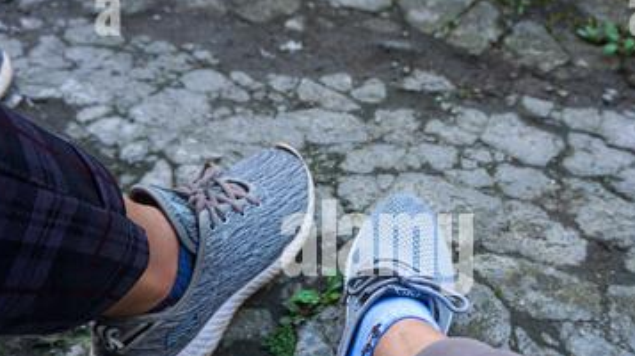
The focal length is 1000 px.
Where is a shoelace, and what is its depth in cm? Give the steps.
Pixel: (408, 282)
Edges: (349, 280), (468, 299)
Apparent span = √((468 − 349)² + (299 − 280)²) = 121 px
True span ≈ 10.2 cm
Distance from the camera = focal length × true span / apparent span = 1000 × 10.2 / 121 = 84.3 cm
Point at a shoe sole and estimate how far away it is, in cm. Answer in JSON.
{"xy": [205, 337], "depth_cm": 82.0}
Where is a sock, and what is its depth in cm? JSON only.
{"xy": [372, 337], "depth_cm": 77.6}
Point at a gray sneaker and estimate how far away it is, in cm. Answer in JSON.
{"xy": [369, 280], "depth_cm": 83.9}
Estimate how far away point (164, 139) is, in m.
1.04
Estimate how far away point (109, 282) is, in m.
0.69
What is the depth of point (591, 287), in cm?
91.8
